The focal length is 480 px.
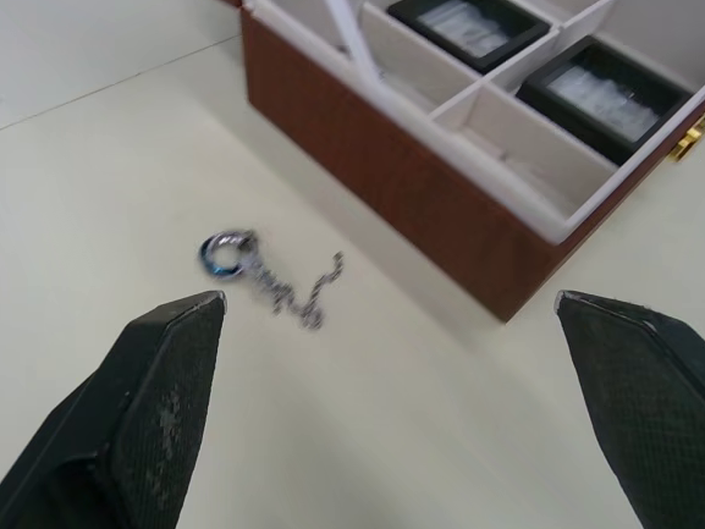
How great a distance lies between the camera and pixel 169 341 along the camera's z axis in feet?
0.235

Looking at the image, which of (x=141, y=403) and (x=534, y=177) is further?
(x=534, y=177)

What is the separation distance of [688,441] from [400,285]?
0.457ft

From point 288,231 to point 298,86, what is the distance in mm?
62

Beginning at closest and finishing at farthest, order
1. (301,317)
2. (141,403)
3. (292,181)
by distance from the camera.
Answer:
1. (141,403)
2. (301,317)
3. (292,181)

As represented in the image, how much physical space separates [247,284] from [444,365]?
83 millimetres

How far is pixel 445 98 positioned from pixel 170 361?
0.213m

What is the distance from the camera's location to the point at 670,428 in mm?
67

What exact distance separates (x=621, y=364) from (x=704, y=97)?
17.7 cm

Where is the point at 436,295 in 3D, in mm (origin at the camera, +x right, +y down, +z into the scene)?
(35, 12, 199)

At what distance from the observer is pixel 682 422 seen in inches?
2.55

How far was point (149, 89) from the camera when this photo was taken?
244mm

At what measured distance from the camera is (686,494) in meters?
0.065

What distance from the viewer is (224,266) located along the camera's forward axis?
193 millimetres

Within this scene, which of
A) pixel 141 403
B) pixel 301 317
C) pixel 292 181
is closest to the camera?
pixel 141 403

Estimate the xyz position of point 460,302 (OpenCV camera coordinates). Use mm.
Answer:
(44, 15, 198)

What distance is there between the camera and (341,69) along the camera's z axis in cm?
18.3

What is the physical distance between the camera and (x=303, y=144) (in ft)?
0.746

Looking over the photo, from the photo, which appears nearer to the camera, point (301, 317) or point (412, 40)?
point (301, 317)

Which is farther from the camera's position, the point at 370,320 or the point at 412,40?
the point at 412,40

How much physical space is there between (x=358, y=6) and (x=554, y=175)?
131 mm

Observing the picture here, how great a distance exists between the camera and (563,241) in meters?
0.155

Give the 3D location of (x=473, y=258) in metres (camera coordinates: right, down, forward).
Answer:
(0.046, -0.002, 0.183)
